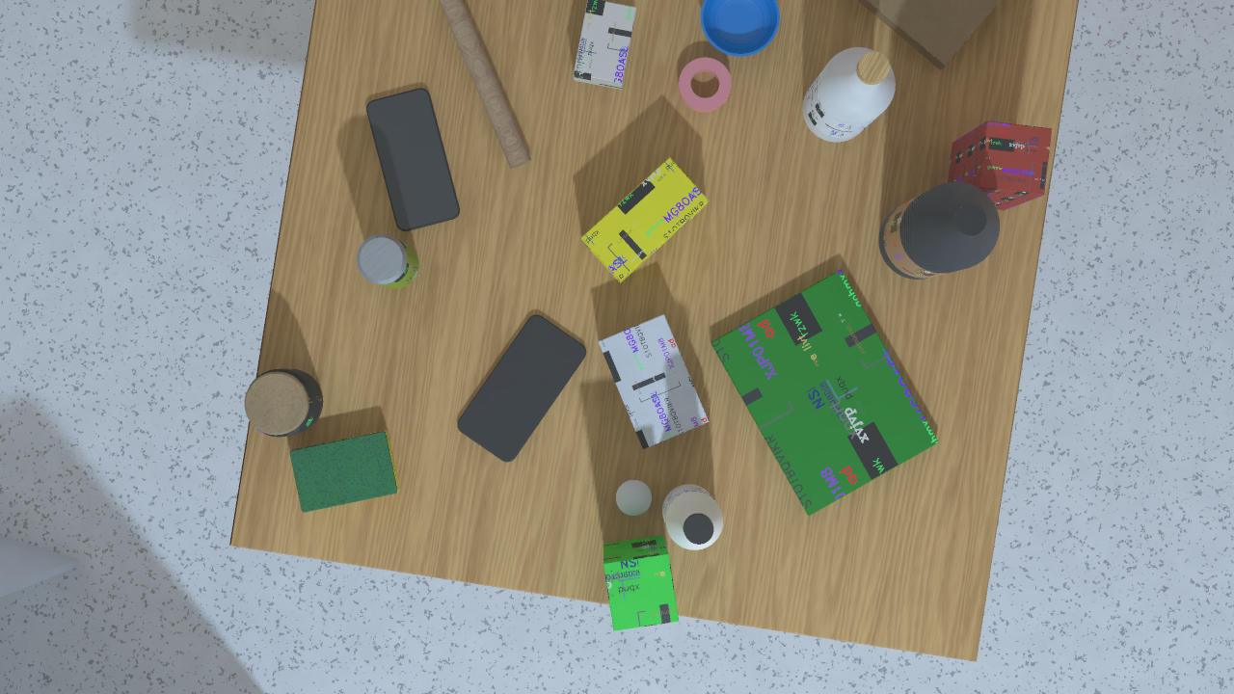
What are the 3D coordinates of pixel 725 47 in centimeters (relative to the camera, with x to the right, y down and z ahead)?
(12.1, -33.3, 210.5)

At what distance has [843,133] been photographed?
2.039 metres

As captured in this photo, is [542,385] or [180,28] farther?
[180,28]

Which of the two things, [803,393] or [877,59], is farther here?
[803,393]

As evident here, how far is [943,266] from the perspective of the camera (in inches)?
74.20

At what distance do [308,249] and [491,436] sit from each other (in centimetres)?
29.2

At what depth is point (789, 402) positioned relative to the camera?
209.8 centimetres

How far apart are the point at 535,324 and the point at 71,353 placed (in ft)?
4.069

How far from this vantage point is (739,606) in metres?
2.116

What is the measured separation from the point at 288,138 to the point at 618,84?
112.1 centimetres

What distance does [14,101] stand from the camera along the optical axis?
120.66 inches

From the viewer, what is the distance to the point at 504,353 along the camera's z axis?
2.110m

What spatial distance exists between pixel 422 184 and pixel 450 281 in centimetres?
11.3

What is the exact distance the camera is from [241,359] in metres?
3.064

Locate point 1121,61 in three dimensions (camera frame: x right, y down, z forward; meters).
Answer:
(0.820, -0.465, 3.074)

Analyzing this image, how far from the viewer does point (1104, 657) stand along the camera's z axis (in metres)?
3.068

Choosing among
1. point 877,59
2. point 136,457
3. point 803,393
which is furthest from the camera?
point 136,457
